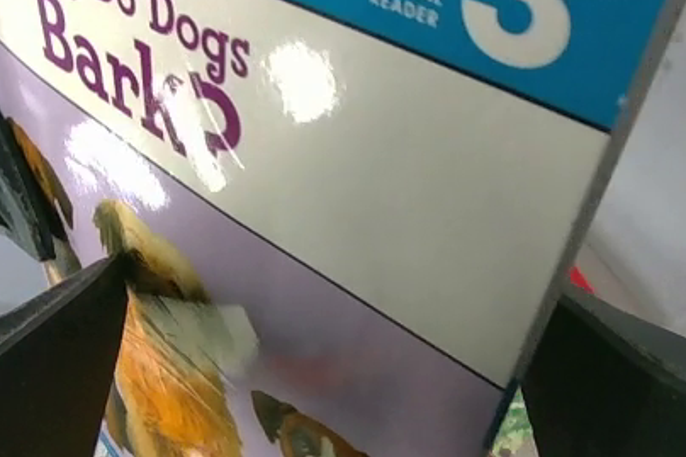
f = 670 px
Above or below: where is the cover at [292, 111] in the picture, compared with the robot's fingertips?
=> Above.
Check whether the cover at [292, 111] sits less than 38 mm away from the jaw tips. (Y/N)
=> N.
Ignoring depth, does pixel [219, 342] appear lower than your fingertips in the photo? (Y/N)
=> Y.
